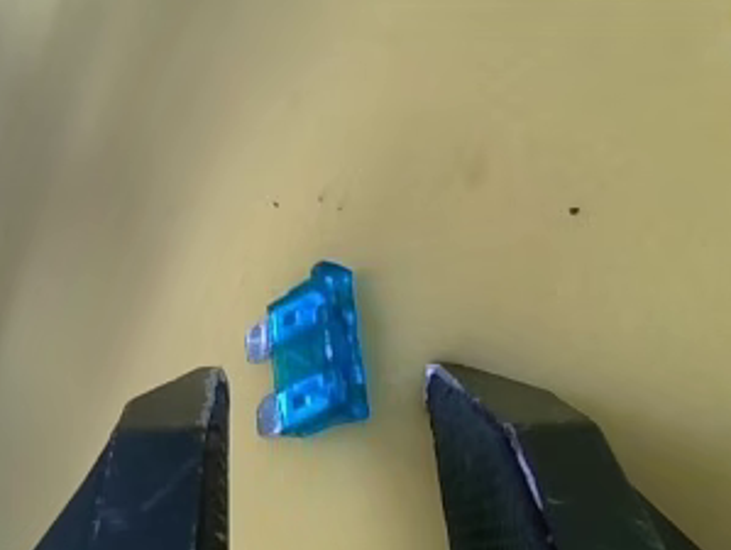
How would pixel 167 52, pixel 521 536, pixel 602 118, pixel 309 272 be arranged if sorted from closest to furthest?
pixel 521 536, pixel 602 118, pixel 309 272, pixel 167 52

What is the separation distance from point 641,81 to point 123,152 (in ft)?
0.337

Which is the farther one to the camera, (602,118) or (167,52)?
(167,52)

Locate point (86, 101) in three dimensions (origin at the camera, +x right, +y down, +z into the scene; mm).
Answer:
(-55, -34, 186)

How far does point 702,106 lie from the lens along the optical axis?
3.48 inches

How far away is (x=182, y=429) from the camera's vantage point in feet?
0.261

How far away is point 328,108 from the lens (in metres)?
0.128

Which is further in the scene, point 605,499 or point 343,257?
point 343,257

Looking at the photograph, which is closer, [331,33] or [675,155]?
[675,155]

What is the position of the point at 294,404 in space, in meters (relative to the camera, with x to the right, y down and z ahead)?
(-0.009, 0.016, 0.117)

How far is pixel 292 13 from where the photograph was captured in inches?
5.40

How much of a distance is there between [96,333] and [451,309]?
0.279ft

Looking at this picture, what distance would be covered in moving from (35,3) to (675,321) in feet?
0.580

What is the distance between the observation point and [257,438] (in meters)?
0.128

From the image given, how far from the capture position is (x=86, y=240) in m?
0.178

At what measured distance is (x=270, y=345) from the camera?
4.90 inches

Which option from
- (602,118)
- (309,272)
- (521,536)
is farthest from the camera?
(309,272)

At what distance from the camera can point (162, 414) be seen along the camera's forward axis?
0.282 feet

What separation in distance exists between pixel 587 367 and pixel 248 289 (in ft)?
0.187

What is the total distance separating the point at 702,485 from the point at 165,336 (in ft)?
0.298

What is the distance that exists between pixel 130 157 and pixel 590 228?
0.316 ft

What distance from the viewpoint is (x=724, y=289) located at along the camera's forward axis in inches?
3.32

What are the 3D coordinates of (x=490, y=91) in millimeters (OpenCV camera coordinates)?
(13, -20, 107)
